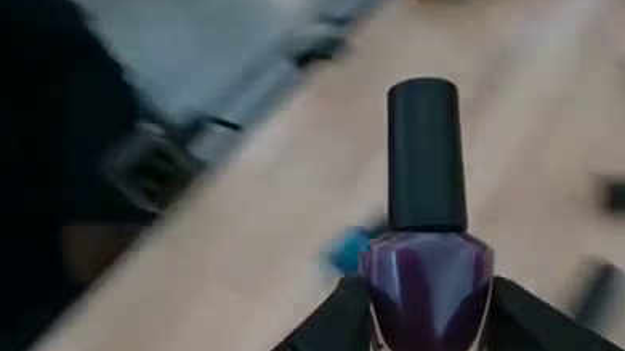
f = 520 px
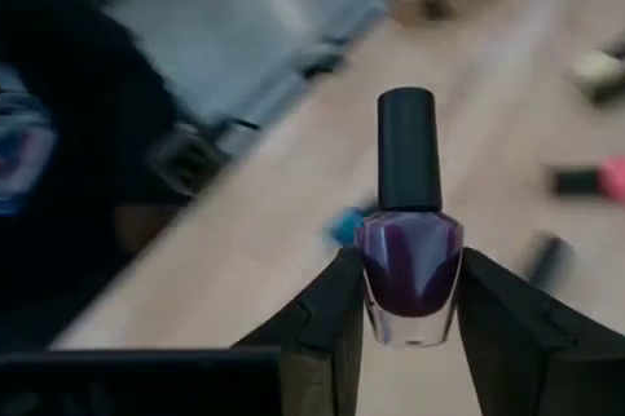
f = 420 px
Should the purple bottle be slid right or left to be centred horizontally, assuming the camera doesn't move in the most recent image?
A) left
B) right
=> A
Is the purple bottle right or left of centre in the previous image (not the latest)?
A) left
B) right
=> B
